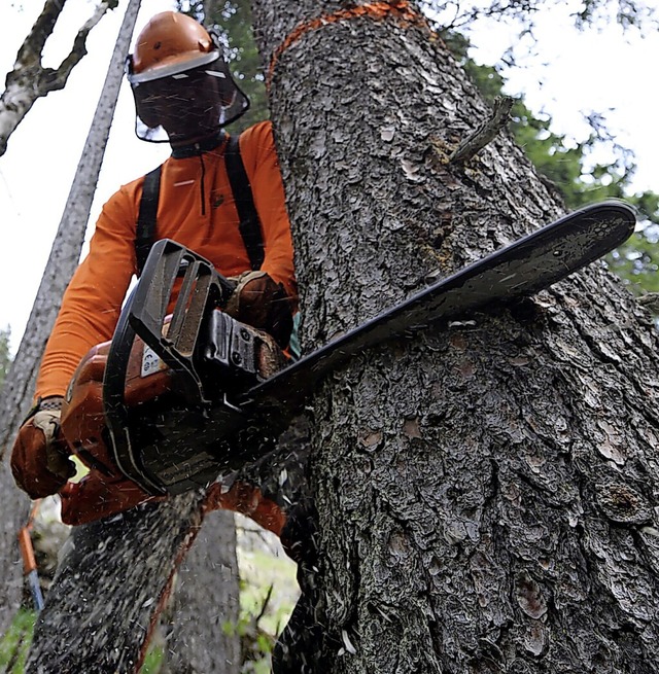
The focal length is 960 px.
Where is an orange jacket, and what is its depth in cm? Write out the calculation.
Location: (178, 224)
Edges: (36, 387), (277, 161)
Size in the image = sqrt((277 - 36)^2 + (387 - 161)^2) = 330 px
Real size: about 65.3 cm
Distance from the camera = focal length * real size / size in the image = 960 * 65.3 / 330 = 190.0 cm
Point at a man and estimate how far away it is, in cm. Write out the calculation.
Location: (184, 217)
Edges: (48, 493), (226, 65)
Size in the image = sqrt((226 - 48)^2 + (493 - 65)^2) = 464 px
Real size: about 92.6 cm
Distance from the camera = focal length * real size / size in the image = 960 * 92.6 / 464 = 191.6 cm
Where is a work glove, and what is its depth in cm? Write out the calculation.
Location: (41, 452)
Edges: (39, 497), (44, 399)
Size in the image = sqrt((44 - 39)^2 + (497 - 399)^2) = 98 px
Real size: about 15.8 cm
Distance from the camera = focal length * real size / size in the image = 960 * 15.8 / 98 = 154.8 cm
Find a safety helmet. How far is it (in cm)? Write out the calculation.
Location: (181, 80)
Edges: (159, 13), (199, 135)
Size in the image = sqrt((199 - 159)^2 + (135 - 13)^2) = 128 px
Real size: about 26.4 cm
Distance from the camera = focal length * real size / size in the image = 960 * 26.4 / 128 = 198.0 cm
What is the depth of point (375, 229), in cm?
135.6
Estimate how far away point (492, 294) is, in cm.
120.6
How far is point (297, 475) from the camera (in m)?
1.685
